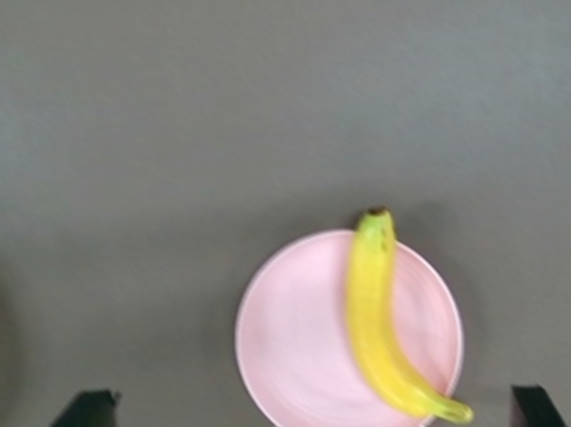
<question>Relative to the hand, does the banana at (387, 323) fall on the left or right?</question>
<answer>For the banana at (387, 323), it's right.</answer>
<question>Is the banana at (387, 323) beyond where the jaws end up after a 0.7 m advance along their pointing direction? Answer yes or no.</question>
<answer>no</answer>
